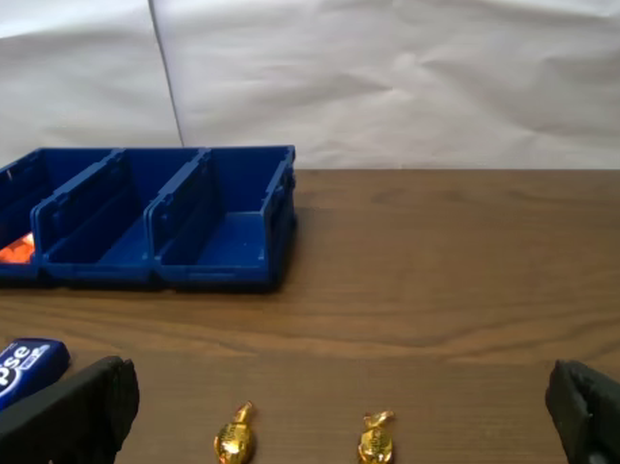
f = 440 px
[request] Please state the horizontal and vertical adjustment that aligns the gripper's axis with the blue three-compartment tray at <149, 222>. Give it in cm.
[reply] 16.7 cm to the left; 9.6 cm down
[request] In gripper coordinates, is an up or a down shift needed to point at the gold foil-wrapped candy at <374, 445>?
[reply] down
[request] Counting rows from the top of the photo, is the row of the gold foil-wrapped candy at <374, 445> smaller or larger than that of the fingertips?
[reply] larger
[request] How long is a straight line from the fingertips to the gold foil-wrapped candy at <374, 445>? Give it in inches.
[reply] approx. 7.4 in
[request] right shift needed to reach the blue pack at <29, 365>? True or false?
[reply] false
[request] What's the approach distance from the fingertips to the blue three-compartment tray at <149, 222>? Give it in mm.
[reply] approx. 245 mm
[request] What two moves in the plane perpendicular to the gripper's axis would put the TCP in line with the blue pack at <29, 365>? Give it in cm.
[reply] 21.6 cm to the left; 14.8 cm down
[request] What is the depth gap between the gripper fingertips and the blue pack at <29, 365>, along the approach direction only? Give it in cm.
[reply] approx. 13.7 cm
